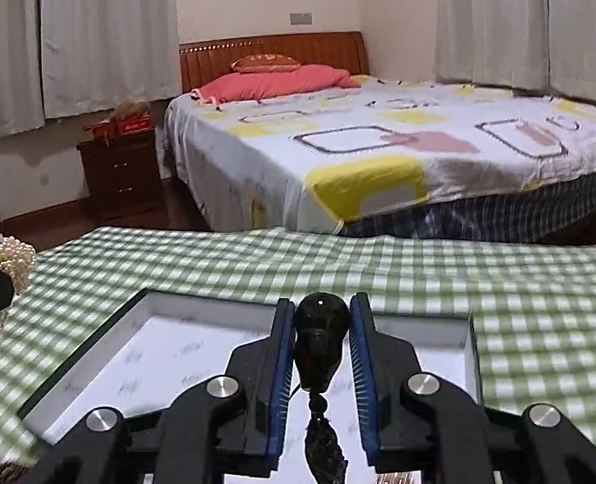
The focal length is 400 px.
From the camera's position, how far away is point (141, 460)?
0.067 metres

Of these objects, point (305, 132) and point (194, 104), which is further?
point (194, 104)

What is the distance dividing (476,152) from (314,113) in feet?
1.988

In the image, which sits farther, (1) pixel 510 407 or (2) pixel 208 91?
(2) pixel 208 91

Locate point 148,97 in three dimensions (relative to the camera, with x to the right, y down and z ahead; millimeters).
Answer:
(-946, -885, 2253)

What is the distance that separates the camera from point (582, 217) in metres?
0.966

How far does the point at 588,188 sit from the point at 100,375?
1199 mm

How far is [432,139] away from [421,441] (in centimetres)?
82.7

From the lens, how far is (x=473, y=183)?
2.353 ft

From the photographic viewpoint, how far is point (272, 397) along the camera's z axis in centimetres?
8.2

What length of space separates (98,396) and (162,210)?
2043mm

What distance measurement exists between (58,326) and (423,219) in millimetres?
596

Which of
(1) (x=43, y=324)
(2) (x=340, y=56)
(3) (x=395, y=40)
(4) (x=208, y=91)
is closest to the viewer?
(1) (x=43, y=324)

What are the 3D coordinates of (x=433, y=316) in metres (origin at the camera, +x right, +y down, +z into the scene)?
(0.116, 0.065, 0.325)

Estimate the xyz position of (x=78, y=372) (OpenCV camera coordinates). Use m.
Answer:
(-0.200, 0.122, 0.309)

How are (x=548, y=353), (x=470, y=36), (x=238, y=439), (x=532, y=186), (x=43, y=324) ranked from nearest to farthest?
(x=238, y=439) → (x=548, y=353) → (x=43, y=324) → (x=532, y=186) → (x=470, y=36)

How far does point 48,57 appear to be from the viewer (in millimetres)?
1844

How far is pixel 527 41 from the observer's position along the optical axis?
1395 millimetres

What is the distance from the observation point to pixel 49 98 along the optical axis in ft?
6.374

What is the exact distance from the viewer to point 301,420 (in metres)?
0.280

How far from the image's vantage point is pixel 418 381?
7.9 cm

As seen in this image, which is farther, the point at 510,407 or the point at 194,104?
the point at 194,104

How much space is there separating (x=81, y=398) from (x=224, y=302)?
17.1 cm
